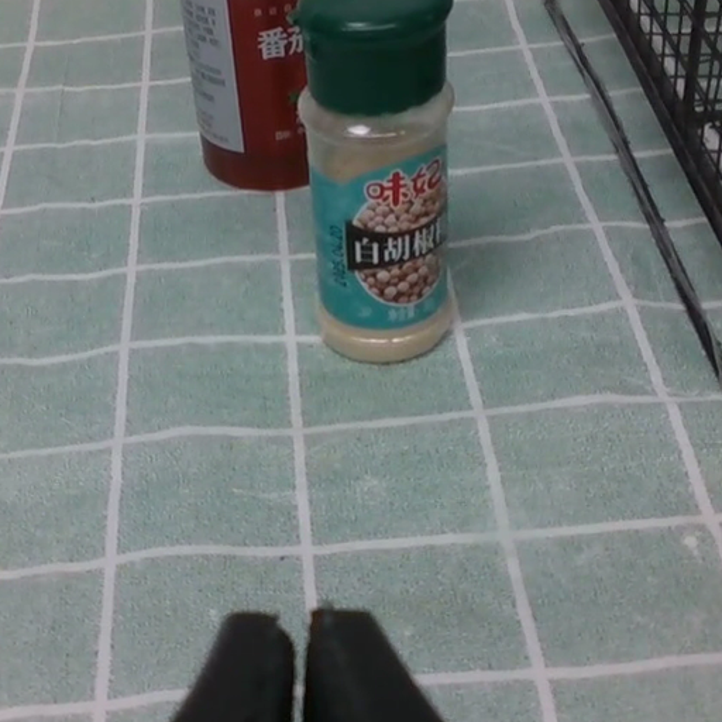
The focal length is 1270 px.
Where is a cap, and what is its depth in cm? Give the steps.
Pixel: (372, 10)
Opposite edges: (303, 37), (444, 37)
Apparent size = 444 - 303 = 141 px
Actual size ~ 3.3 cm
Distance from the camera = focal length * actual size / apparent size = 1270 * 3.3 / 141 = 29.7 cm
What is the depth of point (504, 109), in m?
0.45
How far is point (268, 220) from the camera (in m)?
0.41
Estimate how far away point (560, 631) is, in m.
0.28
